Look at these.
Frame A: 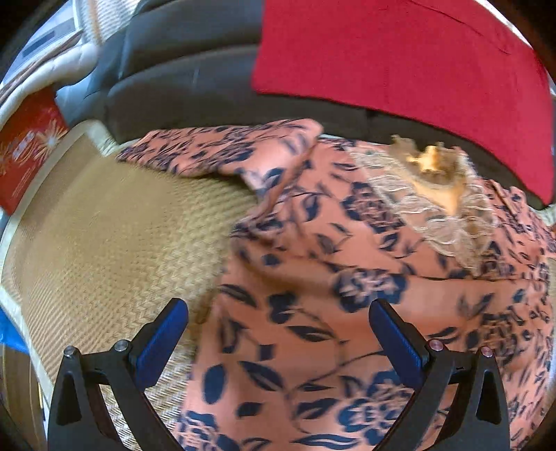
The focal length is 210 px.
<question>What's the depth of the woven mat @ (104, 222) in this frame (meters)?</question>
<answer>about 0.221 m</answer>
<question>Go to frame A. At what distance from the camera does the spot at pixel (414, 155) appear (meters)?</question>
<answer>about 0.270 m</answer>
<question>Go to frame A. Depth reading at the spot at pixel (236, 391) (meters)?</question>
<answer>about 0.116 m</answer>
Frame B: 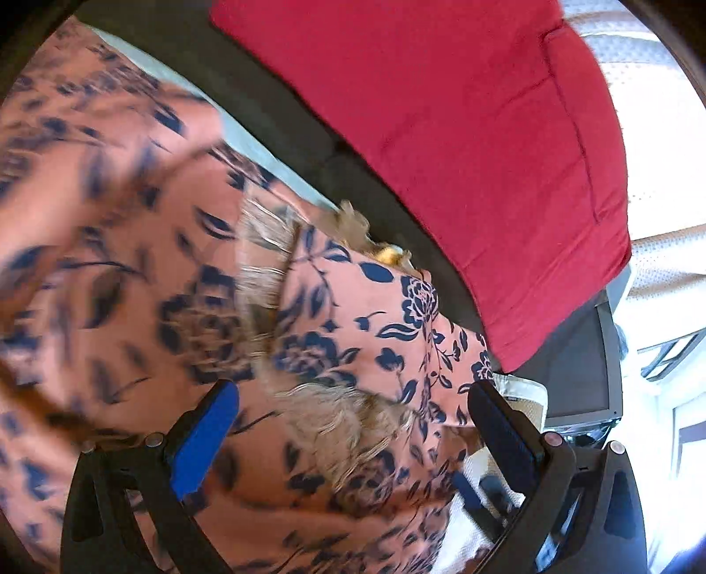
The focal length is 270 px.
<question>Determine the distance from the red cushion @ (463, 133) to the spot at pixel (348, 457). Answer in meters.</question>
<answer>about 0.332 m</answer>
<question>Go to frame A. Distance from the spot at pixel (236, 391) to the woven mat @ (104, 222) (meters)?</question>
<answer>about 0.263 m</answer>
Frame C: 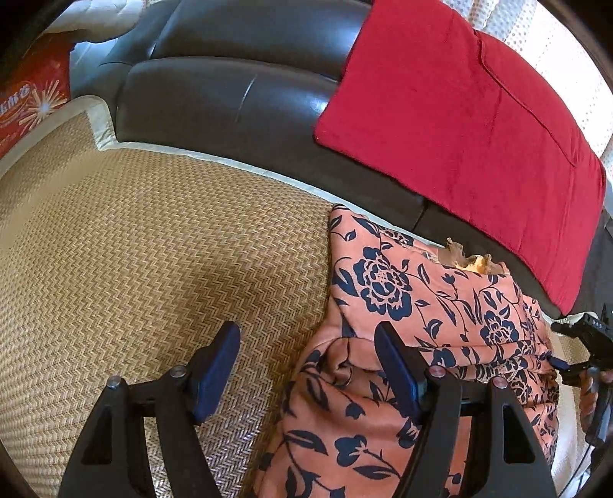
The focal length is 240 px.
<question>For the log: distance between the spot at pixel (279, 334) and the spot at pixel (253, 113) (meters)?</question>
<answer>about 0.279 m</answer>
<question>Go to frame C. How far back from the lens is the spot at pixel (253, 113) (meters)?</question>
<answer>about 0.270 m</answer>
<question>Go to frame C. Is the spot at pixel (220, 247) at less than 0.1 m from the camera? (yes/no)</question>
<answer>no</answer>
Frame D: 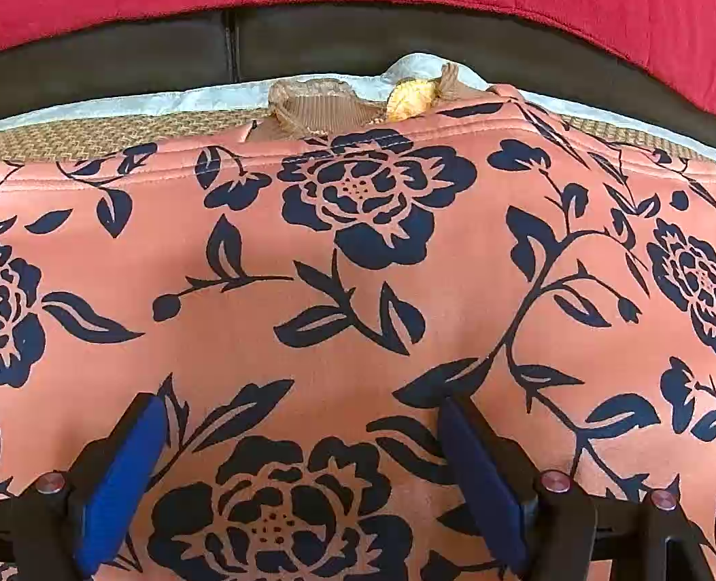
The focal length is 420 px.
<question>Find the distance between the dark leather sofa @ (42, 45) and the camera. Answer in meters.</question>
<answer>about 0.225 m</answer>
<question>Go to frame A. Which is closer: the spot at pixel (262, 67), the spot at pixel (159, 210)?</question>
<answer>the spot at pixel (159, 210)</answer>
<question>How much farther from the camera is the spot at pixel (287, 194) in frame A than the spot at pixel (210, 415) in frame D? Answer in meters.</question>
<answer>0.087 m</answer>
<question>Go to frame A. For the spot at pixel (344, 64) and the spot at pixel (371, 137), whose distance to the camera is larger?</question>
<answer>the spot at pixel (371, 137)</answer>
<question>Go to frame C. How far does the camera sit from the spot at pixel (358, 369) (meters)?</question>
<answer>about 0.145 m</answer>
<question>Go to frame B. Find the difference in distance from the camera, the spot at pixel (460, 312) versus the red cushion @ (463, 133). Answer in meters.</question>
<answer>about 0.188 m</answer>
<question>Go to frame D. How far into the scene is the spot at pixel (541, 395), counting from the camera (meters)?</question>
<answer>about 0.116 m</answer>
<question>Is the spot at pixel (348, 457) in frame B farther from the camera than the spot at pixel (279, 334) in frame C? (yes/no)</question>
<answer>yes</answer>
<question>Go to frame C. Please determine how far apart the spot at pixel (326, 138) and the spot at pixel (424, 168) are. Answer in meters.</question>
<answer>about 0.138 m</answer>
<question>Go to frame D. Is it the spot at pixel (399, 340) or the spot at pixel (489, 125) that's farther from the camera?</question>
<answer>the spot at pixel (489, 125)</answer>
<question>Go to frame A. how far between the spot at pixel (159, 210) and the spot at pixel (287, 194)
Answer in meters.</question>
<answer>about 0.139 m</answer>
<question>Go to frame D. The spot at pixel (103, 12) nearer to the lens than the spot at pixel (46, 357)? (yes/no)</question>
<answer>no</answer>
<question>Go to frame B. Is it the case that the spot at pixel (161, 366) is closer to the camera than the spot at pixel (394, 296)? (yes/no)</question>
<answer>yes</answer>
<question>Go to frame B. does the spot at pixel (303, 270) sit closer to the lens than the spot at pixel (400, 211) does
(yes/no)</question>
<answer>yes</answer>
